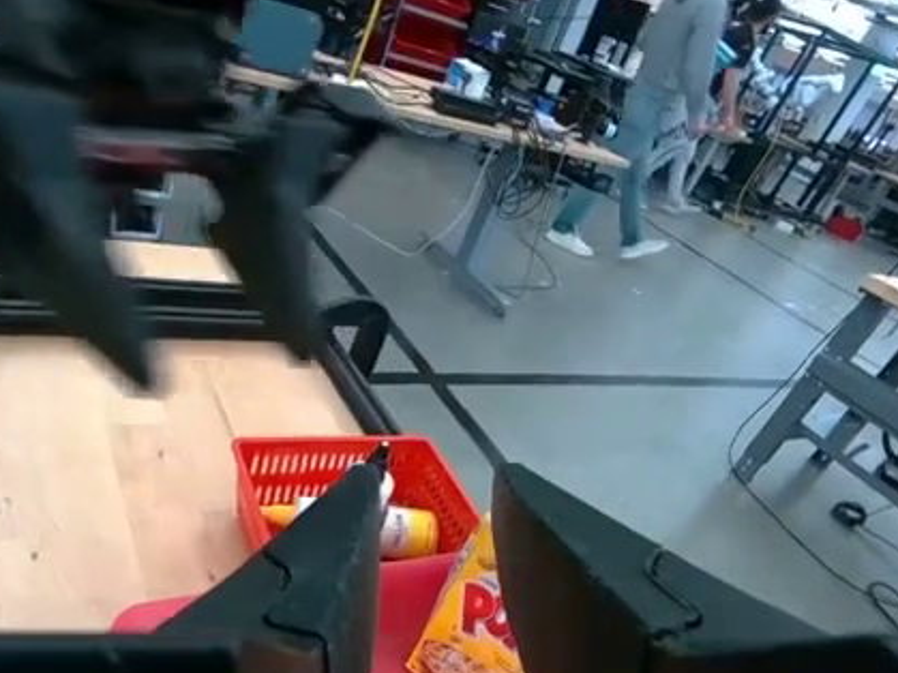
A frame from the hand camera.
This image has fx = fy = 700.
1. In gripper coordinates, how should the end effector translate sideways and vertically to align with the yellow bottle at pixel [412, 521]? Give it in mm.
20 right and 200 down
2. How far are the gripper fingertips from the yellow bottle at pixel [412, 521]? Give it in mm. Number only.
363
